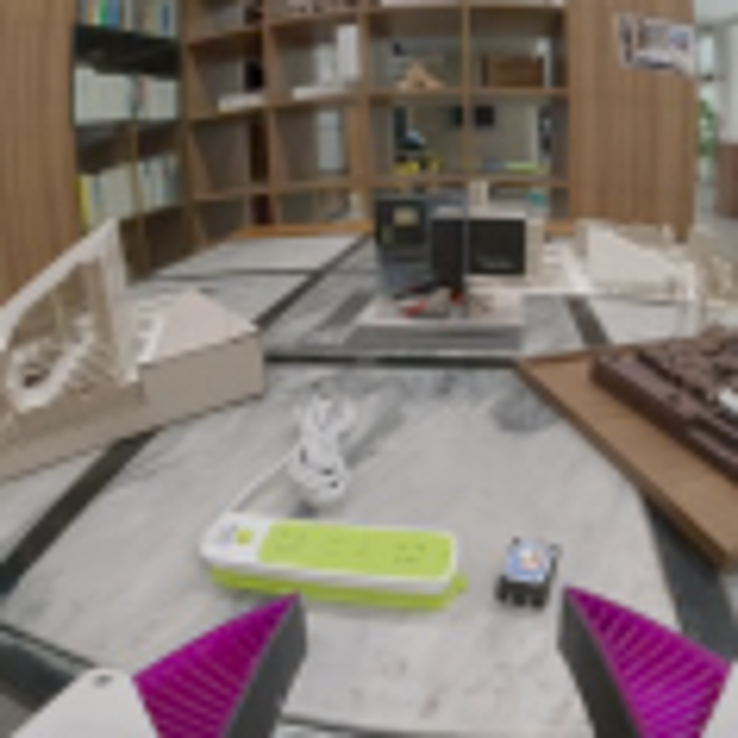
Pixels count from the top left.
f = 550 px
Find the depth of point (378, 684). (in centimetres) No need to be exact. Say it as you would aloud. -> thirty-one centimetres
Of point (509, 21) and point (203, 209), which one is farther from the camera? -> point (203, 209)
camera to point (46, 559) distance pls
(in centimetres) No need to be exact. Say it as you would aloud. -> forty-three centimetres
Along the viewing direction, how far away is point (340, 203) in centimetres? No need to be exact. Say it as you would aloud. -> four hundred one centimetres
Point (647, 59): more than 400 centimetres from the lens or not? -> no
